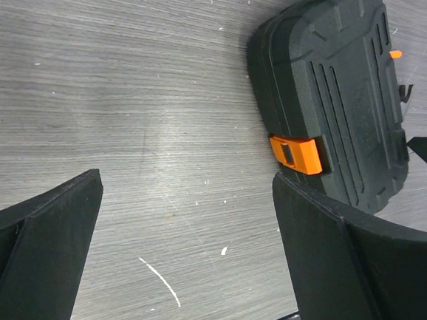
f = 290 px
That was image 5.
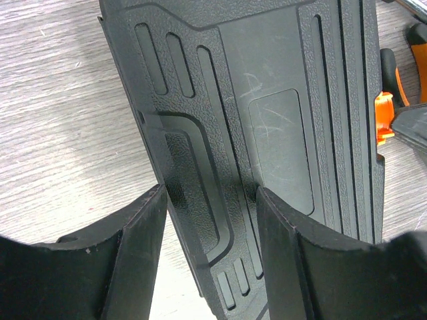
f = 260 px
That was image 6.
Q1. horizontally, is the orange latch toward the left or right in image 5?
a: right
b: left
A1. a

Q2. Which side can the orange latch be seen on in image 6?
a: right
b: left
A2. a

